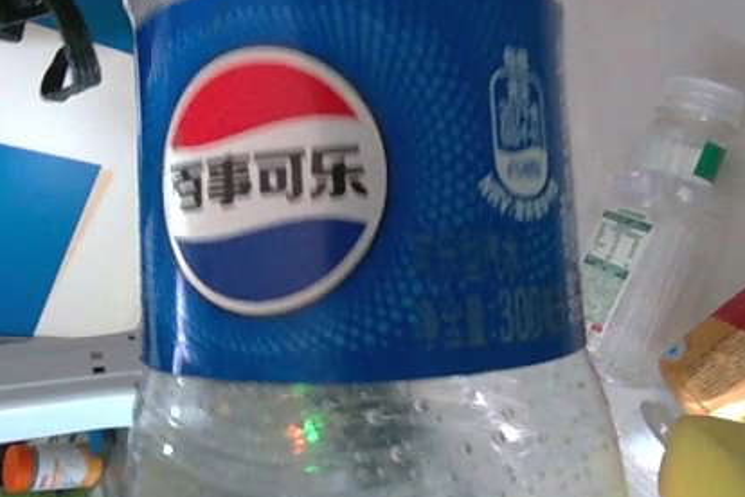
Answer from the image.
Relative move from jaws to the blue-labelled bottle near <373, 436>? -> right by 5 millimetres / up by 18 millimetres / back by 16 millimetres
